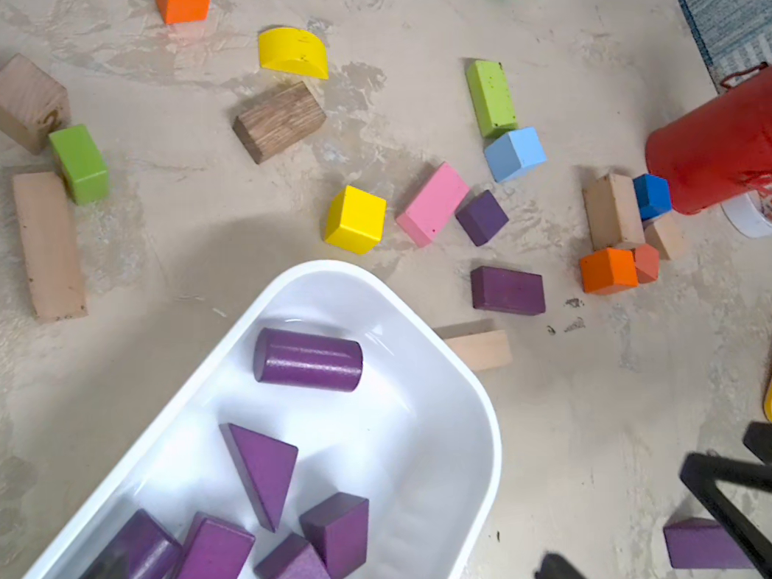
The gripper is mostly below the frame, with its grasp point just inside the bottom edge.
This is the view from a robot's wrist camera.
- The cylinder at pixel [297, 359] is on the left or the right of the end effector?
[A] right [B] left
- [B]
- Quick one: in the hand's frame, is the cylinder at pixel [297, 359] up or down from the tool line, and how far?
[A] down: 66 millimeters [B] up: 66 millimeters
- [A]
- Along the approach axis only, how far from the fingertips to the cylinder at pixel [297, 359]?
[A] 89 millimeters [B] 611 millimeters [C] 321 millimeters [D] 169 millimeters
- [D]
